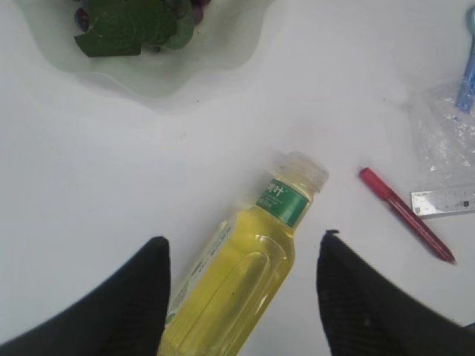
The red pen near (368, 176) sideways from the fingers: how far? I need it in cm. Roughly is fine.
right by 12 cm
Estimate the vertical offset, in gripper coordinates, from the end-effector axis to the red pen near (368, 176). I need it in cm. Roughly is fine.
down by 6 cm
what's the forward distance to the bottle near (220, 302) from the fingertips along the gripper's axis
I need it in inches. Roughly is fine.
5 in
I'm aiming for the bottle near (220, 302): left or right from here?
left
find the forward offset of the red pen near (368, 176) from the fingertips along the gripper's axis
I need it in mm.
225 mm
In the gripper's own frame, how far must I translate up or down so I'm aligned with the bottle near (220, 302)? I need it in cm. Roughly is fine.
down by 13 cm
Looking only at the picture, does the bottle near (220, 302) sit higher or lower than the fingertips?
lower
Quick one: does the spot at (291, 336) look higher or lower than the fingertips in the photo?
lower
